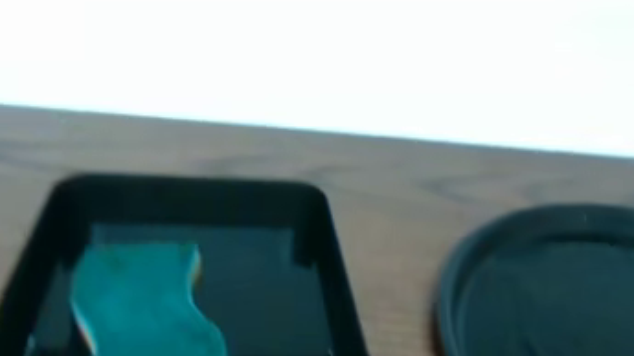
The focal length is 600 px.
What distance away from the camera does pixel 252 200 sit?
0.442 m

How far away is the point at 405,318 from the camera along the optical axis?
0.384m

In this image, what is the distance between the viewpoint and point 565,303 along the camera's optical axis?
0.411 meters

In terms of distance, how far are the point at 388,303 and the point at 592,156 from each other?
374mm

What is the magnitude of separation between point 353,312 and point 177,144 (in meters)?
0.300

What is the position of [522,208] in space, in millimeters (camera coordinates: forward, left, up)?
(530, -184, -28)

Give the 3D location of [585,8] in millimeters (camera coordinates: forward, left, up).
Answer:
(582, -259, 164)

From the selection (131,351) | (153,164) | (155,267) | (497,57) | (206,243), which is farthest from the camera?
(497,57)

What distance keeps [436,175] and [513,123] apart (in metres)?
0.132

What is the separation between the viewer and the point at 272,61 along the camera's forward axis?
0.587 metres

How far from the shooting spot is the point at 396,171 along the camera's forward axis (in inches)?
22.19

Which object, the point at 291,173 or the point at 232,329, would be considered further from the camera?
the point at 291,173

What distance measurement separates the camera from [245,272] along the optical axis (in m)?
0.402

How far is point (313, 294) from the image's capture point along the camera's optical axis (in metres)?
0.390

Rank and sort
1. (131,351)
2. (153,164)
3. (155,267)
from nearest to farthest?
(131,351) → (155,267) → (153,164)

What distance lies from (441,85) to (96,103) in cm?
34.5

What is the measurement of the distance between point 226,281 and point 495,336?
0.177 metres

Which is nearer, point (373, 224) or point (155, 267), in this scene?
point (155, 267)

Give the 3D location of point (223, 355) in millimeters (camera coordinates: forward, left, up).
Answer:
(299, 48, -90)

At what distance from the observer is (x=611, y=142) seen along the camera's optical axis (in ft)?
2.147

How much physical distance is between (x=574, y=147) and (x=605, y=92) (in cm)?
6.6

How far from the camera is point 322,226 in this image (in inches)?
16.80
